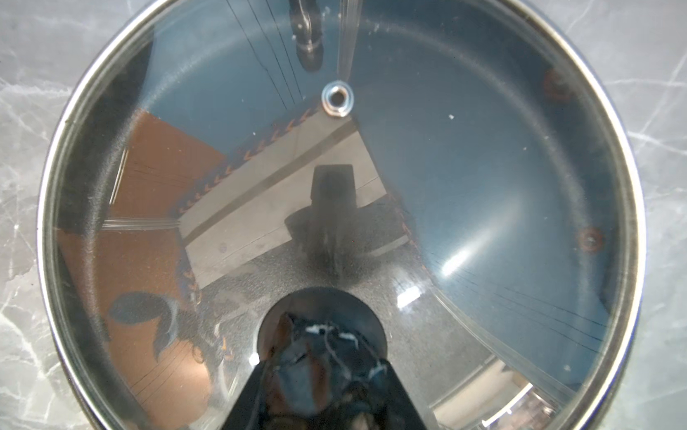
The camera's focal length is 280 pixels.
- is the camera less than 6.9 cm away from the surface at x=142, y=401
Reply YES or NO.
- NO
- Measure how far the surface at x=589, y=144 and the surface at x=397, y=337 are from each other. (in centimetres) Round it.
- 11 cm
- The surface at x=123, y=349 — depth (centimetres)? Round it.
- 13 cm
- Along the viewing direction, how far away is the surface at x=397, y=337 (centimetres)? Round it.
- 13 cm
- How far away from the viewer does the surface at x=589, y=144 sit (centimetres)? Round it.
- 12 cm
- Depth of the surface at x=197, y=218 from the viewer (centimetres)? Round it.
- 12 cm
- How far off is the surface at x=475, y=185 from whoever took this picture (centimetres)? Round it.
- 12 cm
